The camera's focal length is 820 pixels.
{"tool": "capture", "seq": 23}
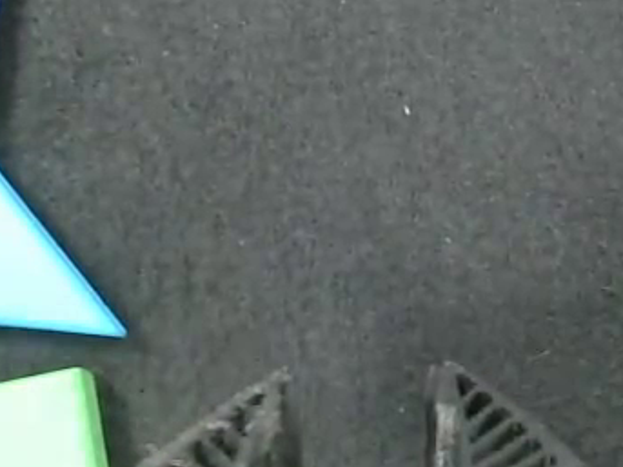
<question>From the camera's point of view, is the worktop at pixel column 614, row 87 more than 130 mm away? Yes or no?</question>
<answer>yes</answer>
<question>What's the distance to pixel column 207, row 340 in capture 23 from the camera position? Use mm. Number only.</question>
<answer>165</answer>
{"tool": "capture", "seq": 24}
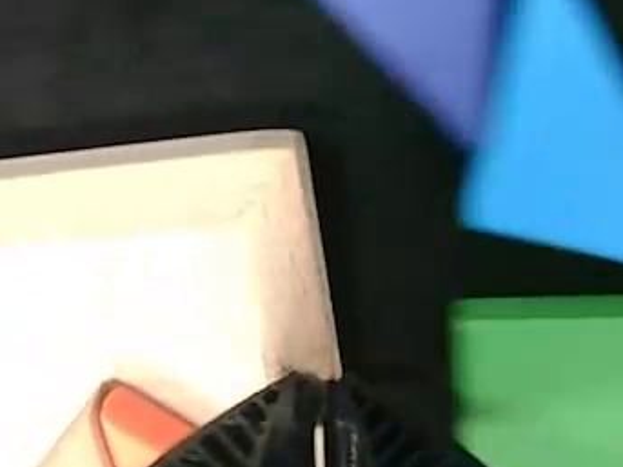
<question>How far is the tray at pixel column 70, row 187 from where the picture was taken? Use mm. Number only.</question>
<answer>117</answer>
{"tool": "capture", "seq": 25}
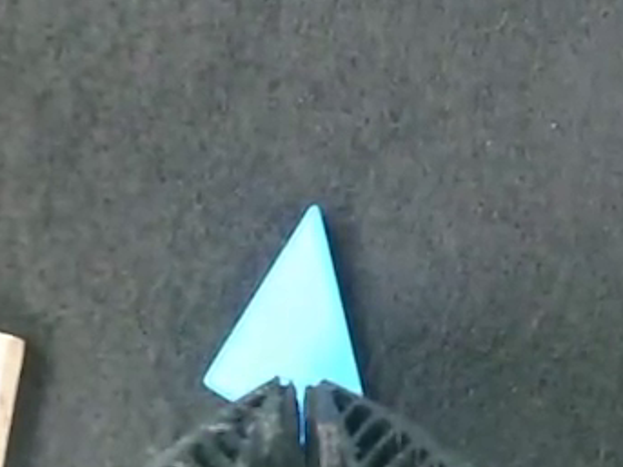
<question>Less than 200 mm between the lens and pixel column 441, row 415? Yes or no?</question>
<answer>yes</answer>
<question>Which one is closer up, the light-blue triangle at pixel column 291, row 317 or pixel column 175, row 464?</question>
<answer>pixel column 175, row 464</answer>
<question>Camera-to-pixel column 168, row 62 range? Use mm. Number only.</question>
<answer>147</answer>
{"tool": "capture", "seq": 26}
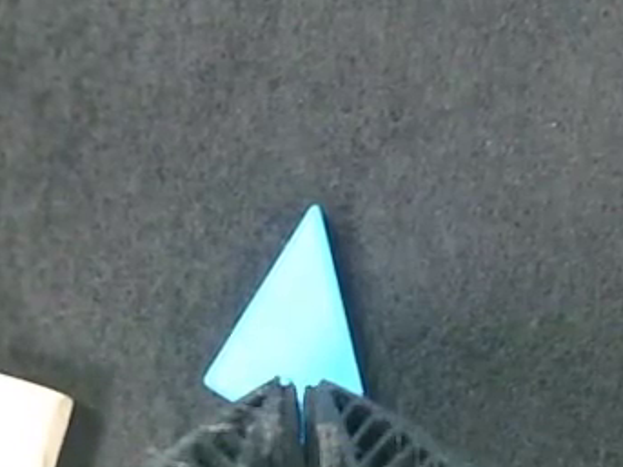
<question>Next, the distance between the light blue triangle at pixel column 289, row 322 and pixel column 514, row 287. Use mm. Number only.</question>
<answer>41</answer>
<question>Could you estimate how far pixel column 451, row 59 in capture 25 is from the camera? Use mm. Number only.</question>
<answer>147</answer>
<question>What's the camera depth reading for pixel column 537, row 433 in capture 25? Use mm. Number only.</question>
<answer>143</answer>
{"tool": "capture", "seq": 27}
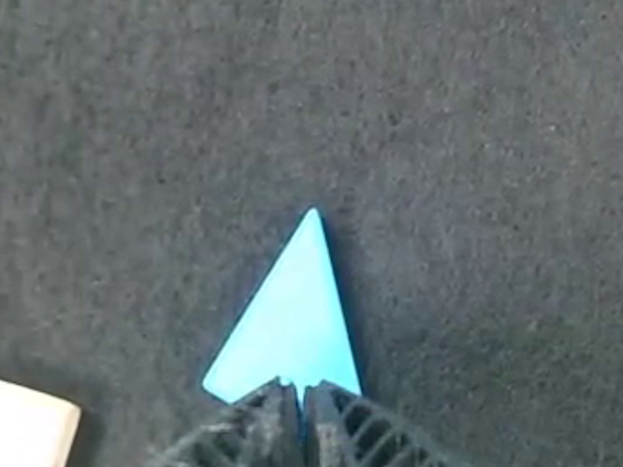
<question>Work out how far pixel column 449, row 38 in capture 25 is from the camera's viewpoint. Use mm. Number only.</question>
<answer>148</answer>
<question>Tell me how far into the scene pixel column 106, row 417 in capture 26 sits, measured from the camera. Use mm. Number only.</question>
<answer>143</answer>
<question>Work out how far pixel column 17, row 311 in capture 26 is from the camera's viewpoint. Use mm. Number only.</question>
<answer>145</answer>
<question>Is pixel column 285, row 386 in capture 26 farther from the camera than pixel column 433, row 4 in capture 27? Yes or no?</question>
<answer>no</answer>
